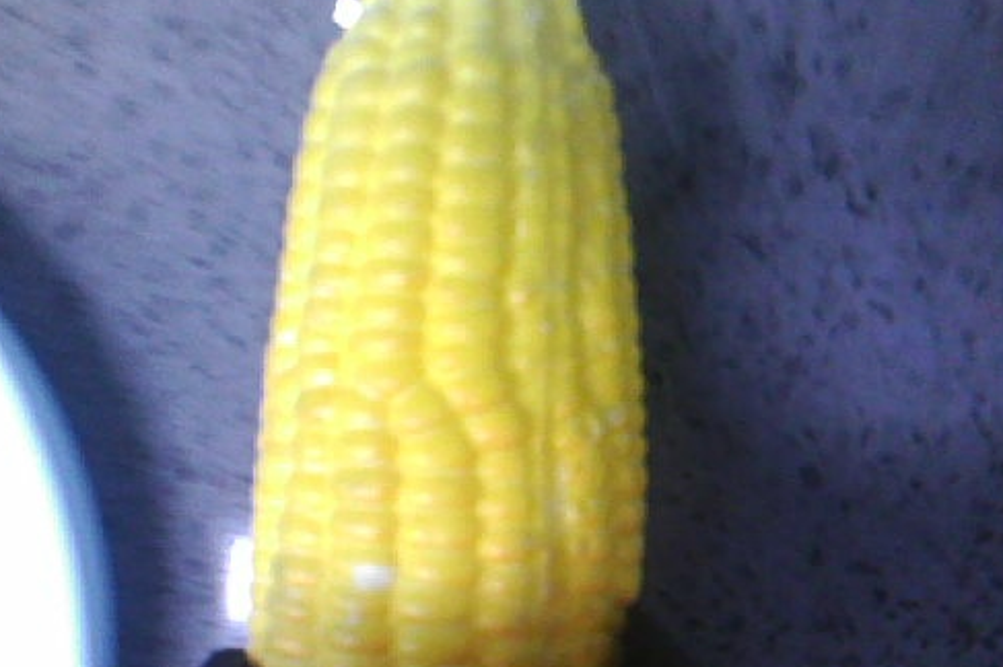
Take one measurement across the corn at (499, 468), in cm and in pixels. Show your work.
Physical span: about 4.4 cm
Opposite edges: (258, 465), (643, 470)
Span in the image = sqrt((643 - 258)^2 + (470 - 465)^2) = 385 px
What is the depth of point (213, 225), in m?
0.175
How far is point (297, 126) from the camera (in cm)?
16.9
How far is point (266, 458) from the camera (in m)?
0.113
